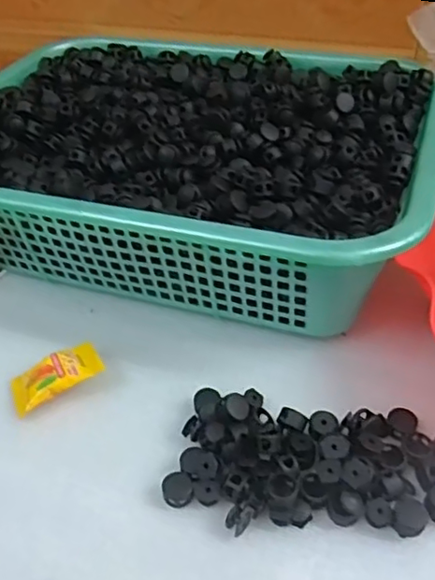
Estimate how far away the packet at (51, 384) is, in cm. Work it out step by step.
Endpoints: (12, 400), (97, 352)
Real span ≈ 6.3 cm
Span in the image = √((97 − 12)² + (400 − 352)²) = 98 px
Focal length ≈ 600 px
Depth = focal length × real span ÷ span in the image = 600 × 6.3 ÷ 98 = 38.6 cm
